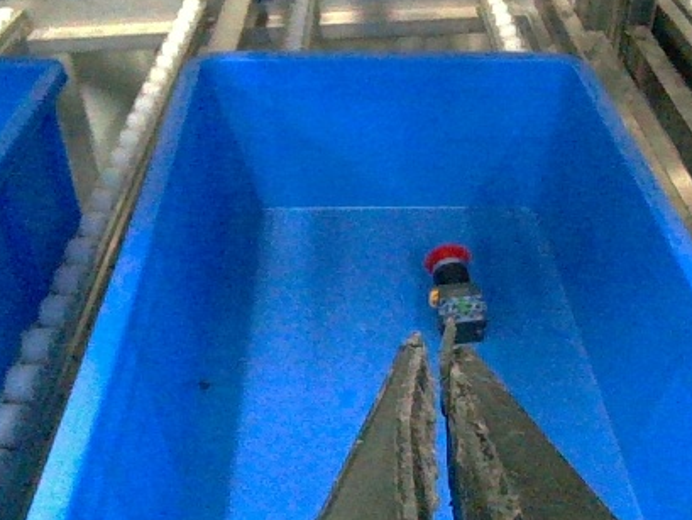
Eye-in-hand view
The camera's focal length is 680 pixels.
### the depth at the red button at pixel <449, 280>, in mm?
573

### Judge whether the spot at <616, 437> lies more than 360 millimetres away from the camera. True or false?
true

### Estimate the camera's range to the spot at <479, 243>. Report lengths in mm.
645

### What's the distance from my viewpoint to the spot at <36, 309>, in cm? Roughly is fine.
60

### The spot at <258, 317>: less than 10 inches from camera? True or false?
false

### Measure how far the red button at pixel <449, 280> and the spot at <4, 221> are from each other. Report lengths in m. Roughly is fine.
0.36

